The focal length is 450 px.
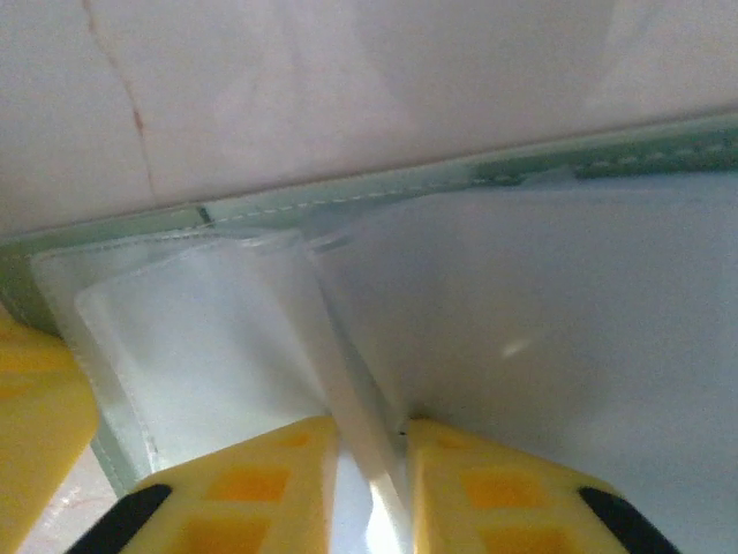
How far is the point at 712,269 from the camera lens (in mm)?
63

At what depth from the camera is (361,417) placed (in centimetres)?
8.7

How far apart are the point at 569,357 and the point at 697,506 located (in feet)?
0.141

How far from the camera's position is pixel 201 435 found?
0.348ft

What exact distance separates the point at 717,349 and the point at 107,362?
118mm

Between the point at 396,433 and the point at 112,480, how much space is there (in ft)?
0.303

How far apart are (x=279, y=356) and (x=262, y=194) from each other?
0.031 meters

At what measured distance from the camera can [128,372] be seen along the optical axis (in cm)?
10.2

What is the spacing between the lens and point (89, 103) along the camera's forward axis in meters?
0.072

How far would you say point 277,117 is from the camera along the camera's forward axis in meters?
0.067

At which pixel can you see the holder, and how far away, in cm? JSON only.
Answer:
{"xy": [346, 200], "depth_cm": 7.0}

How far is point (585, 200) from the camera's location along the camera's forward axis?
63 millimetres

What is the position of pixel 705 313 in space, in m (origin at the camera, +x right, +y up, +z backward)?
(0.050, -0.005, -0.067)

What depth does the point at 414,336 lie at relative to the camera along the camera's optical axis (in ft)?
0.260

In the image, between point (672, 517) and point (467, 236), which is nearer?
point (467, 236)

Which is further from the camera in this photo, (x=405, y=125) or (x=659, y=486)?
(x=659, y=486)

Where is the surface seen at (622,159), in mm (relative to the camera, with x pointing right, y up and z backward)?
(34, 15, -59)
